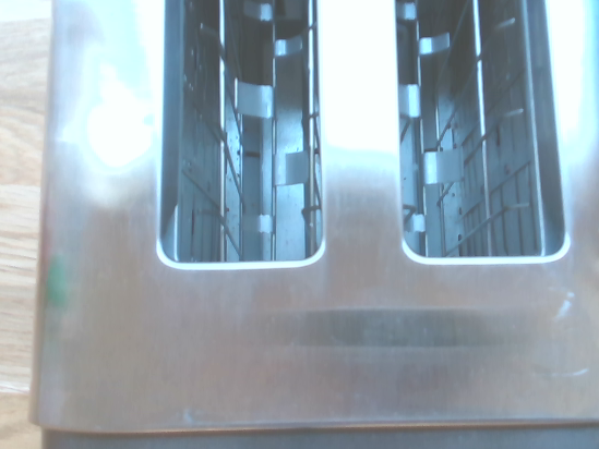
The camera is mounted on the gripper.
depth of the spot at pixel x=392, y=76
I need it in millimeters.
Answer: The depth is 157 millimeters.
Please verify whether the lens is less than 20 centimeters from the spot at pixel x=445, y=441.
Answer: Yes
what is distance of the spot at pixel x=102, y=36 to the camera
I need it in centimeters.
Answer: Roughly 16.1 centimeters.
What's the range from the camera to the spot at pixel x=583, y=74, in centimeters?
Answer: I'd say 15.9 centimeters.
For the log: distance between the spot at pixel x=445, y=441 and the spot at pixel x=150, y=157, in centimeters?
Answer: They're about 9.3 centimeters apart.
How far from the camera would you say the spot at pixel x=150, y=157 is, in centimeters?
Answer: It's about 15.7 centimeters away.
